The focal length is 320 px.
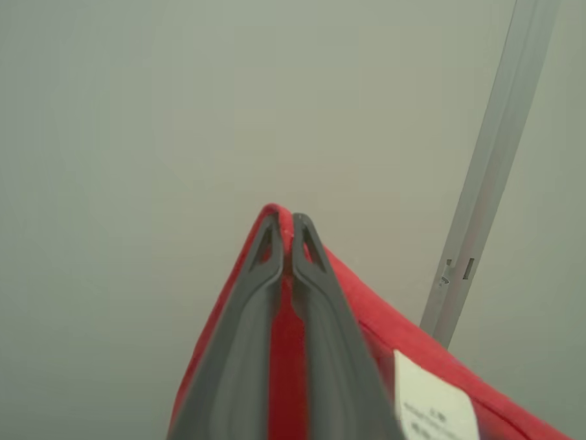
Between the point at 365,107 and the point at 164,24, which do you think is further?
the point at 365,107

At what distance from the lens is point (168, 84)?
0.296 meters

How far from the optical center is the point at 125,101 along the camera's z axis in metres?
0.292

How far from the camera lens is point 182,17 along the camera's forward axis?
0.923 feet

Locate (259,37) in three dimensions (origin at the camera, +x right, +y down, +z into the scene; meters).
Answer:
(-0.032, -0.178, 0.298)

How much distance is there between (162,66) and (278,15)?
12.2 cm

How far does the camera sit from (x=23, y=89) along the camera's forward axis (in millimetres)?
270

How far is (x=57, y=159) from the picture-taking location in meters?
0.296

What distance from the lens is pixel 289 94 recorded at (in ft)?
1.049

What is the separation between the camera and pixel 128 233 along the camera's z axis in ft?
1.100

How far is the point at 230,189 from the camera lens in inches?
13.46

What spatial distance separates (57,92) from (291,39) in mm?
230

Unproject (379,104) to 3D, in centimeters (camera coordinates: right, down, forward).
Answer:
(9.5, -12.5, 34.2)

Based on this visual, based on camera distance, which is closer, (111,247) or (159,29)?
(159,29)

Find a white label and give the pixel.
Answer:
(434, 405)

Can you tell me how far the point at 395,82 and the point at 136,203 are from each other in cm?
30.4

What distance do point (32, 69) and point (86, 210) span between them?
142mm

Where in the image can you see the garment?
(412,335)
